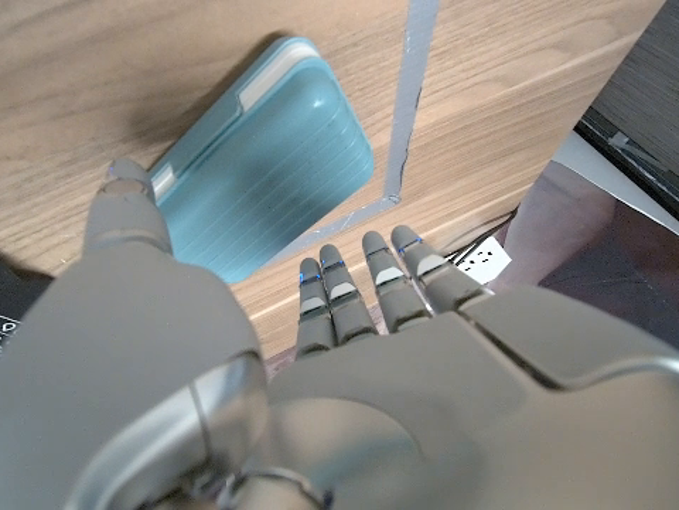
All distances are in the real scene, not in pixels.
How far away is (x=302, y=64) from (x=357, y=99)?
7.3 cm

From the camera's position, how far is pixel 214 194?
135 mm

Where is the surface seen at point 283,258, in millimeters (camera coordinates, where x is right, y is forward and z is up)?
(-54, 293, -3)

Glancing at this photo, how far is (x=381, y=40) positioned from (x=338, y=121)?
6.7cm

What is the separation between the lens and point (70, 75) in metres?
0.12

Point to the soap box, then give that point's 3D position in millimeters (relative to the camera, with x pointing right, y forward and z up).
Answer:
[265, 163], at (-32, 134, 36)

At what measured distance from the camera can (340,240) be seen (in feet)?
1.03

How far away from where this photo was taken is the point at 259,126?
0.13 m

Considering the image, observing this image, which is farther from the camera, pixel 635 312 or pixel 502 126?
pixel 635 312

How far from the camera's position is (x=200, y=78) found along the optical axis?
0.14m

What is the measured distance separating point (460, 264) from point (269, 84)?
15.85 inches

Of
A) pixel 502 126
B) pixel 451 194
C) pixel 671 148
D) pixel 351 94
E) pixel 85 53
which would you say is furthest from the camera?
pixel 671 148

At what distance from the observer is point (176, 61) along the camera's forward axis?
13.1 cm

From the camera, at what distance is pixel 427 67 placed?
0.20 meters

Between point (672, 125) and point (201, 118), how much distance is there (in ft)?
5.38

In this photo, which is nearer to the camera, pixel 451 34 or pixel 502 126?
pixel 451 34

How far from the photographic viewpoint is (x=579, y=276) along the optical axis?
532 millimetres

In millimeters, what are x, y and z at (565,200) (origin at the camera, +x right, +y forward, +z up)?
(348, 534, 78)
